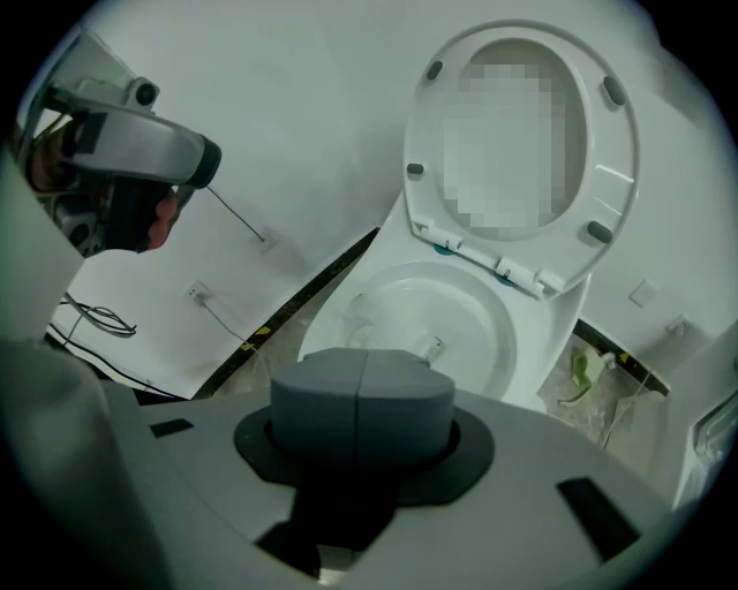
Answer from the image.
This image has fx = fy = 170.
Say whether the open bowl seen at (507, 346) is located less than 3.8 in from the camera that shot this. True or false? false
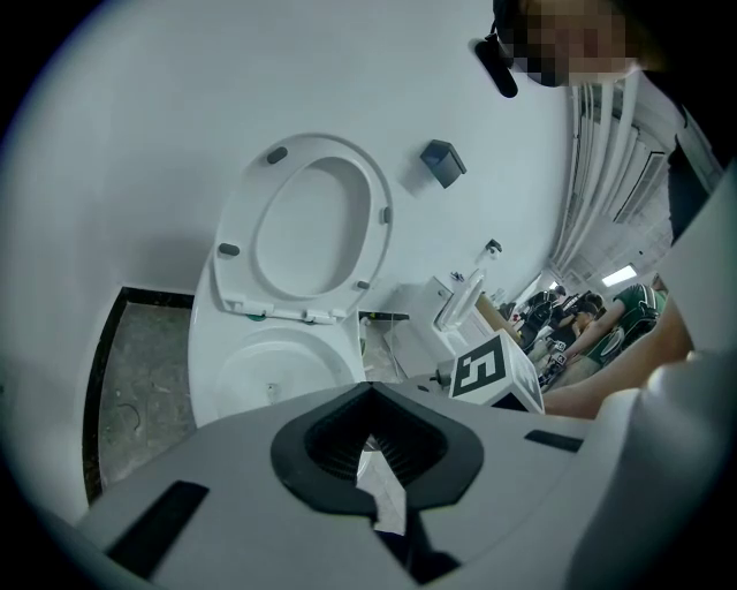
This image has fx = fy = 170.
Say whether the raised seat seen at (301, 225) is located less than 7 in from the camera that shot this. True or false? false
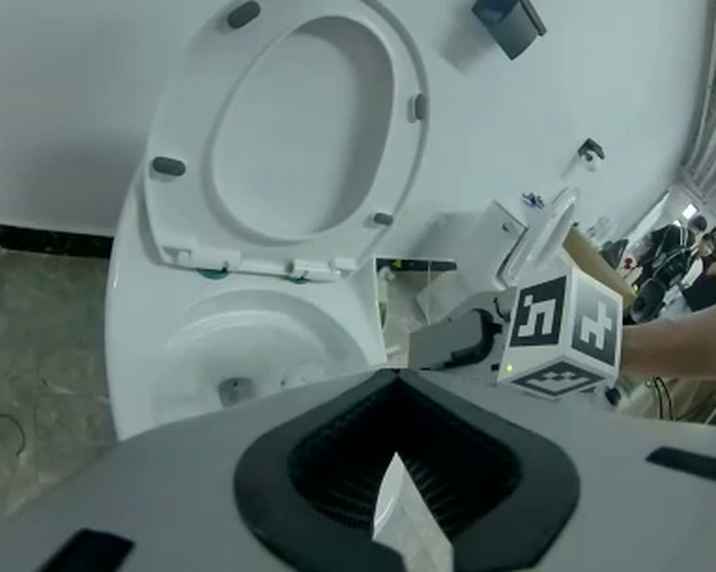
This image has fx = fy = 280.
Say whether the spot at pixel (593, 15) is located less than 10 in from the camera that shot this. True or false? false
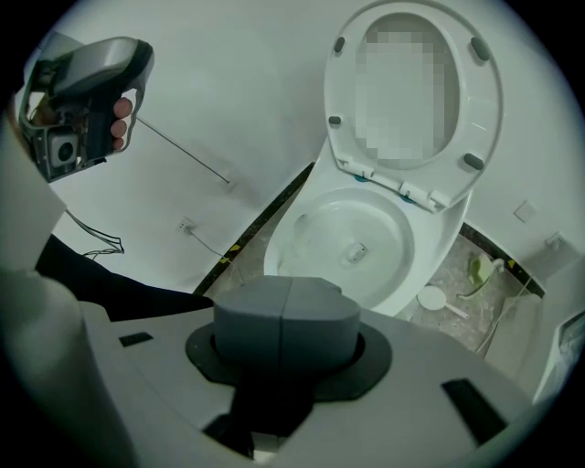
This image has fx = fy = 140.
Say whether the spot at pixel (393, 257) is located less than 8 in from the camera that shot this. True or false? false
